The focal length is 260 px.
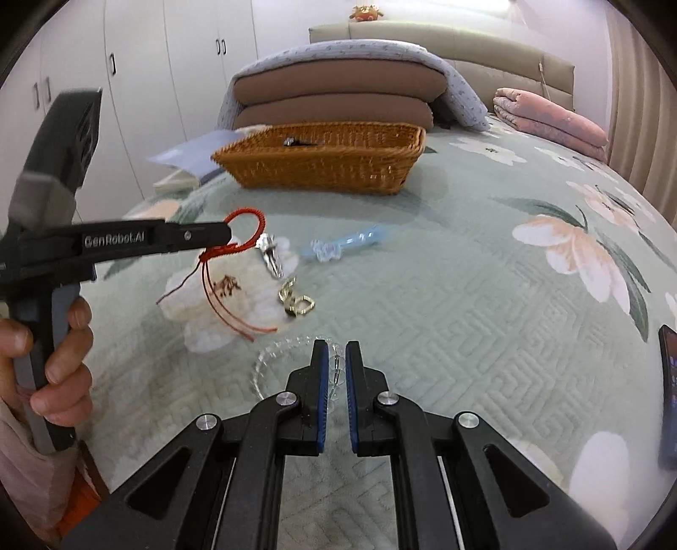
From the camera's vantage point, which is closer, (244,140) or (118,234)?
(118,234)

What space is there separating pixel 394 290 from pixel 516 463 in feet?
0.48

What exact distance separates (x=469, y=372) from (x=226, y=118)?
92.2cm

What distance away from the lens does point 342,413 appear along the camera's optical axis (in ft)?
0.41

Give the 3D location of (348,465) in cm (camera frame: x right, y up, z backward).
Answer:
(0.5, -9.0, -10.4)

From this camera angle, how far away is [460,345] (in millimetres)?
147

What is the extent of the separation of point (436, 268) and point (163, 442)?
0.760 ft

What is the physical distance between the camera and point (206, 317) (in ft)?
0.59

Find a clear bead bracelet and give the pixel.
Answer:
(271,358)

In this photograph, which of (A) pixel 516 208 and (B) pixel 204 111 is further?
(B) pixel 204 111

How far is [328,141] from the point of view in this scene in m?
0.40

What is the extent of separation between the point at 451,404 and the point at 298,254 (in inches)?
6.58

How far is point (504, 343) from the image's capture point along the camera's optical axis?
0.465 feet

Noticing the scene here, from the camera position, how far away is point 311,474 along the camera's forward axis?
0.10 meters

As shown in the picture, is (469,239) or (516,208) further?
(516,208)

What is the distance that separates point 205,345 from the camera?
0.529ft

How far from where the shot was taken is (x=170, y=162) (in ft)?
1.30

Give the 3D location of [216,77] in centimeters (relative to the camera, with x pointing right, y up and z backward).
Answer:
(-77.3, 130.5, -113.4)
